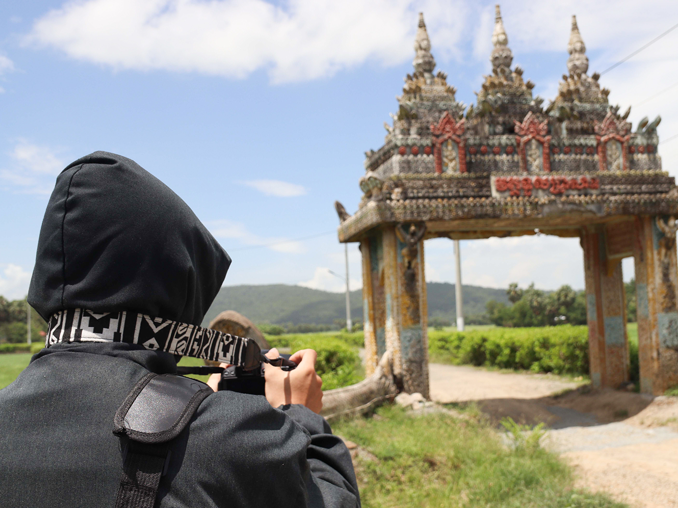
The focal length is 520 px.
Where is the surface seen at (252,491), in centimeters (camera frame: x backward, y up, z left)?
(-108, -50, 18)

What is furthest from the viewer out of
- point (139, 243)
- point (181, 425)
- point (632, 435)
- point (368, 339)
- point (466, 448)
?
point (368, 339)

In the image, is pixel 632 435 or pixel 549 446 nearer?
pixel 549 446

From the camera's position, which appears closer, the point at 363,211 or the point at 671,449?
the point at 671,449

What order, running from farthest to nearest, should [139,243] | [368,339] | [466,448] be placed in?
[368,339] → [466,448] → [139,243]

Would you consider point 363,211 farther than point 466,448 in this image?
Yes

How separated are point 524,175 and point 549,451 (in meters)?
4.65

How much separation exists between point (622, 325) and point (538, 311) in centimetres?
3290

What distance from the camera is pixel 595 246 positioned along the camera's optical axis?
10911 millimetres

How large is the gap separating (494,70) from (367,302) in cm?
510

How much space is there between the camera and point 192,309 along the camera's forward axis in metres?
1.32

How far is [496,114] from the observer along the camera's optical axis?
955cm

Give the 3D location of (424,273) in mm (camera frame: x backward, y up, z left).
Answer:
(-8987, -345, -1484)

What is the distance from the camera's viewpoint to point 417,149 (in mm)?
9011

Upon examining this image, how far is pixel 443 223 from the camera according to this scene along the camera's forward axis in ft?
31.1

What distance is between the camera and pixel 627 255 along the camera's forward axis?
1013cm

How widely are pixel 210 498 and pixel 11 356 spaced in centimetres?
4479

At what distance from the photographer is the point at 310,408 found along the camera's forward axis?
1591 millimetres

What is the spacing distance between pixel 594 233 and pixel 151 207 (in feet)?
37.2

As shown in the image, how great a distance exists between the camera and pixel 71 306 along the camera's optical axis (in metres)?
1.18

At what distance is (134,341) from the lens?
119 cm

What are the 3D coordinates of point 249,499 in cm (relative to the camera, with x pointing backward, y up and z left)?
(-108, -51, 19)

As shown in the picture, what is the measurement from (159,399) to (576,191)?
9.30 m
